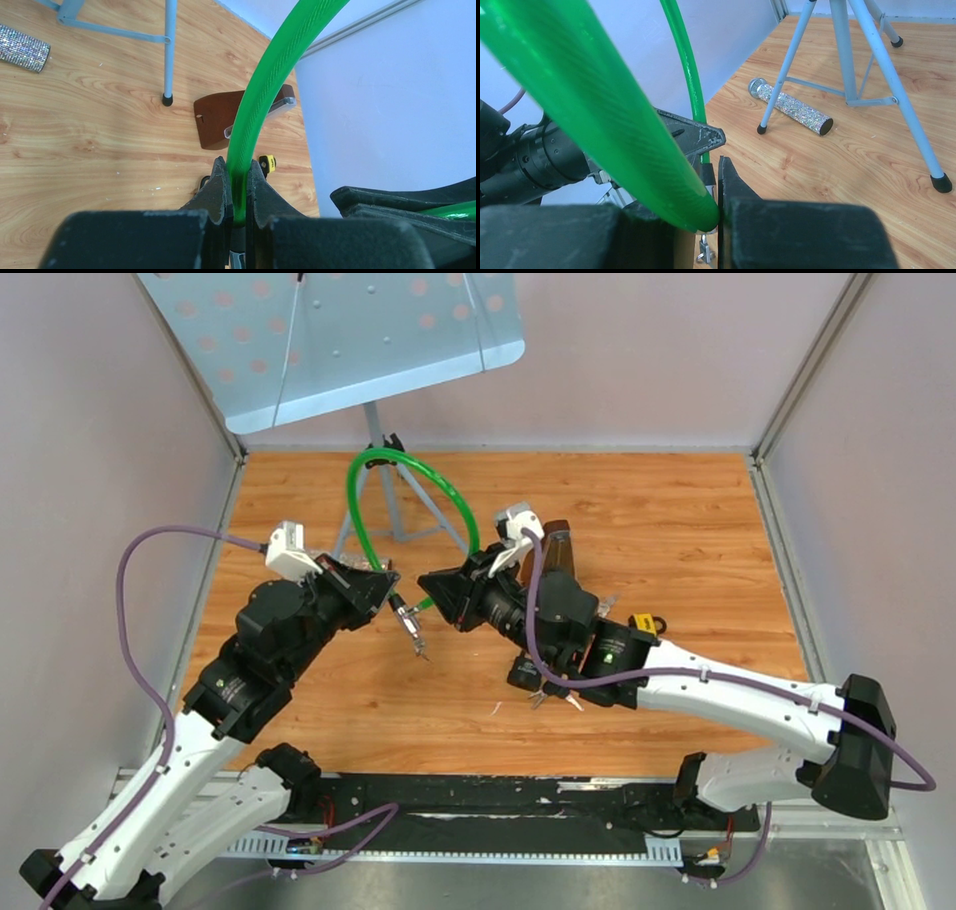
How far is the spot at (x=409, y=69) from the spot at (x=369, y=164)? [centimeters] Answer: The distance is about 31.7 cm.
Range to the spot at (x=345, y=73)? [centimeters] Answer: Estimated at 87.3 cm.
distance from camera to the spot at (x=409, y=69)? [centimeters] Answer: Depth: 74.1 cm.
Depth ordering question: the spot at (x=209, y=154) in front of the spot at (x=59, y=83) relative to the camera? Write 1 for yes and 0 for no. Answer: 0
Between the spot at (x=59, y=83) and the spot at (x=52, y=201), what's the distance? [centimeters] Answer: It's about 15.9 cm.
